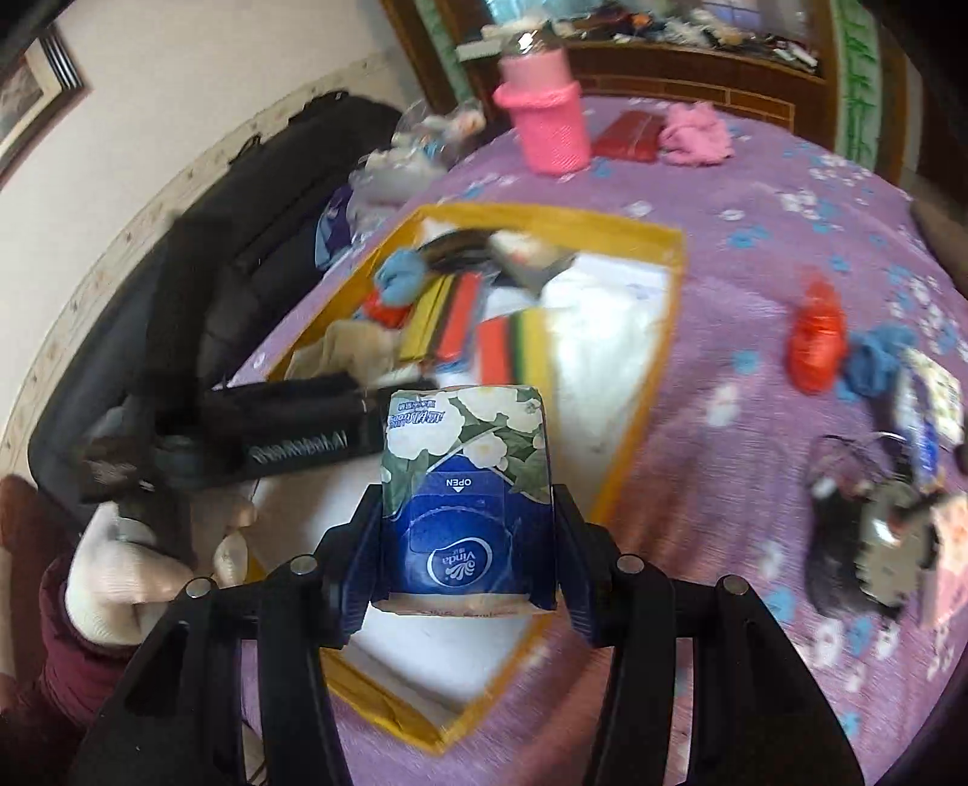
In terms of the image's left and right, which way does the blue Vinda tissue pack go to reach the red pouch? right
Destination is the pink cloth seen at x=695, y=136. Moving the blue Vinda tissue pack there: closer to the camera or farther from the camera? farther
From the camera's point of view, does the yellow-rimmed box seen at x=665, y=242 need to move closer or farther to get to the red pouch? farther
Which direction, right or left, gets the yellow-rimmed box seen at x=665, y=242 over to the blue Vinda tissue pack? left
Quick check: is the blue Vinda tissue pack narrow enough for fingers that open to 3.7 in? Yes
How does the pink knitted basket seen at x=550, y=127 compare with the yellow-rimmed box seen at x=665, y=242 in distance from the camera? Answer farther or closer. farther
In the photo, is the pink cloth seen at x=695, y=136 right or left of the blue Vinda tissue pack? right
